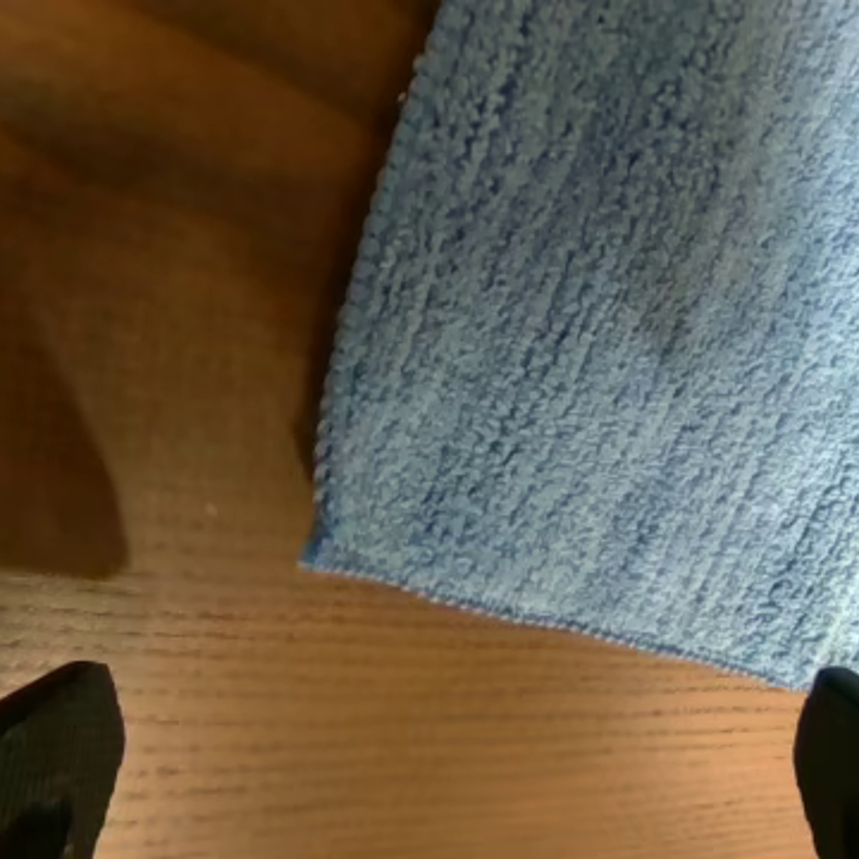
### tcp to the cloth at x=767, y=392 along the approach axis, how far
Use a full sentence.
In the pointing direction, the distance still to close between the jaws and the cloth at x=767, y=392 is 70 mm.

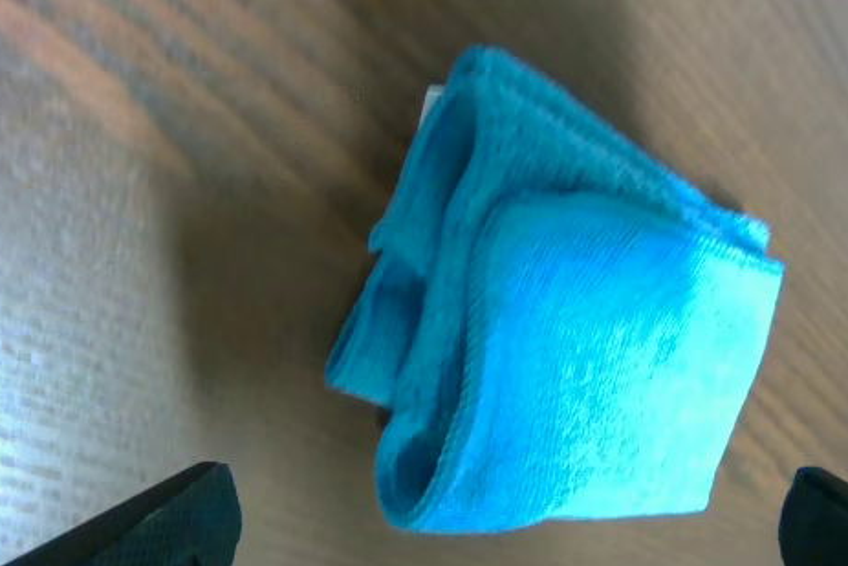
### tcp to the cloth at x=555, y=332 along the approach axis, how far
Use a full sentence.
In the pointing direction, the distance still to close between the jaws and the cloth at x=555, y=332 is 74 mm.

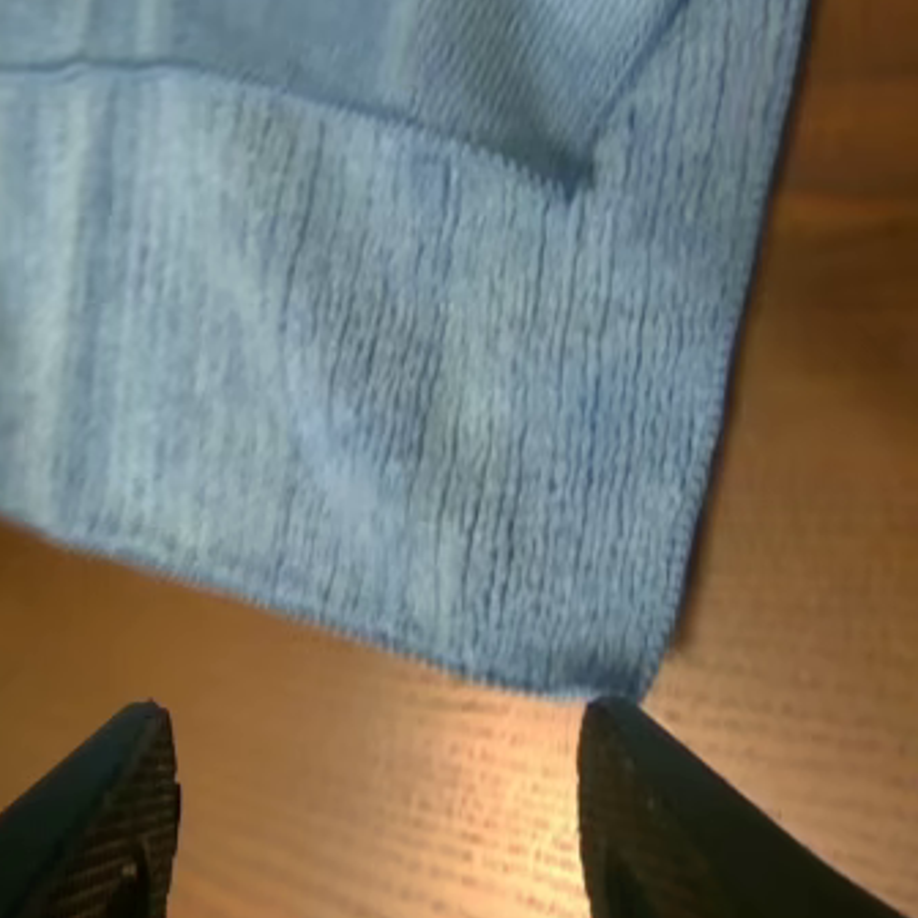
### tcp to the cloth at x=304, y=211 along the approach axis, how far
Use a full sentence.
In the pointing direction, the distance still to close between the jaws and the cloth at x=304, y=211 is 144 mm.

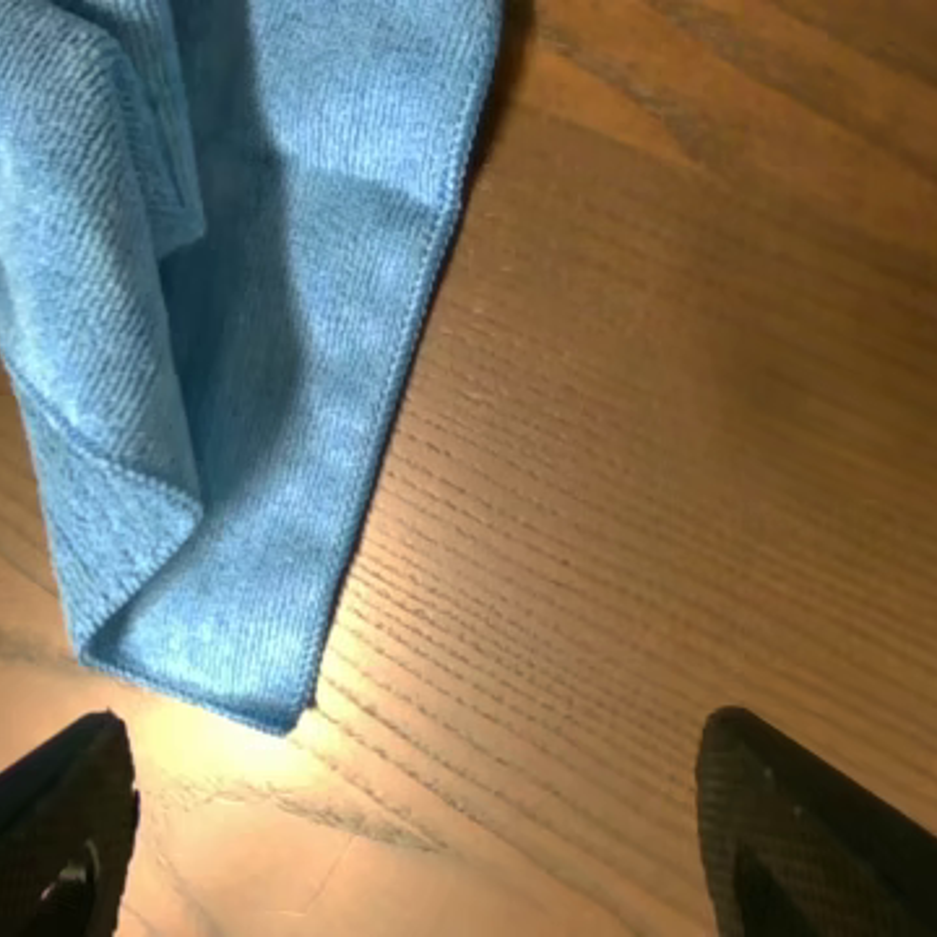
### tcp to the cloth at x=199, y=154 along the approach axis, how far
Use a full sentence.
In the pointing direction, the distance still to close between the jaws and the cloth at x=199, y=154 is 156 mm.

